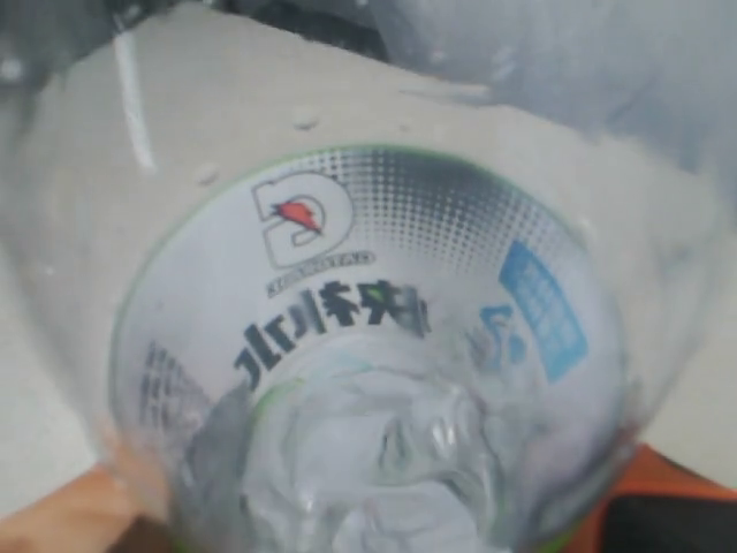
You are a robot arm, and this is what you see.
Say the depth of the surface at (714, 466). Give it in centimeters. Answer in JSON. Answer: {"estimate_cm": 31.3}
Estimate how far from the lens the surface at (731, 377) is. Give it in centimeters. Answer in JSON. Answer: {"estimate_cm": 34.7}
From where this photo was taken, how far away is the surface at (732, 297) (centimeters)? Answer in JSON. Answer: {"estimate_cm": 37.9}
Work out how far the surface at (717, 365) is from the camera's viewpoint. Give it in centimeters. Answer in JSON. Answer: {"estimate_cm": 35.2}
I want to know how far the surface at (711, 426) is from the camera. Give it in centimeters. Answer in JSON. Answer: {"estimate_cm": 32.8}
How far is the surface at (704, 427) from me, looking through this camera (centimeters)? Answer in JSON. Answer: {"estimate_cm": 32.8}
